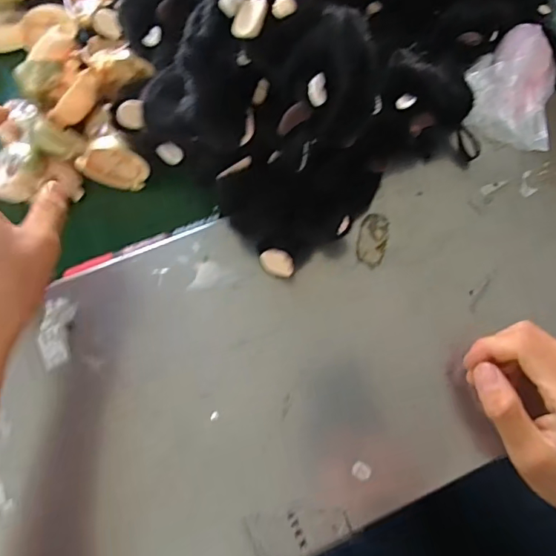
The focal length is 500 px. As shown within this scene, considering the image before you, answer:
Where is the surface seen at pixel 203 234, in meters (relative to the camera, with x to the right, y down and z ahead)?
(-0.056, -0.035, 0.392)

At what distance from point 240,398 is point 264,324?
5.4cm

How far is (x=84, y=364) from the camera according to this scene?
0.379 meters

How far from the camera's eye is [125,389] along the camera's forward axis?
0.373m

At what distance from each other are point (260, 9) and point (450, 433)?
31.3 cm

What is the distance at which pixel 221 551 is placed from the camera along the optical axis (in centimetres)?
34.3

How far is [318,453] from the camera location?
13.97 inches

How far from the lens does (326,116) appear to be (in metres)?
0.322

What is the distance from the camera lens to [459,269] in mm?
369

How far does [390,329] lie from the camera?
1.197ft

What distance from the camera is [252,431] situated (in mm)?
362

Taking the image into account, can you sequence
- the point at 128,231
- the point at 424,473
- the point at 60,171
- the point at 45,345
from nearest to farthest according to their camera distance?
the point at 424,473, the point at 45,345, the point at 60,171, the point at 128,231

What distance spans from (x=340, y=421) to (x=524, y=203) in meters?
0.223

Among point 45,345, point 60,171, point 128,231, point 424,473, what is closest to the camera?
point 424,473

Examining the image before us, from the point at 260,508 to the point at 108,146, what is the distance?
28.8cm

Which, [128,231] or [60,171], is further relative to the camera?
[128,231]

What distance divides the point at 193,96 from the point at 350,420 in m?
0.244

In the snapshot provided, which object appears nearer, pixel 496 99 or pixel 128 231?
pixel 496 99

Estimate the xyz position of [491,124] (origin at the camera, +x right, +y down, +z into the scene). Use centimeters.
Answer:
(17.5, -12.6, 37.8)

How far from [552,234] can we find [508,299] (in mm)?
69

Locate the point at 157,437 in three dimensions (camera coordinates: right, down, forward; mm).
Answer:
(-78, 105, 361)

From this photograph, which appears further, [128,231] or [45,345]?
[128,231]

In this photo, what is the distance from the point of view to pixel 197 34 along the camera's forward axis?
32.0cm
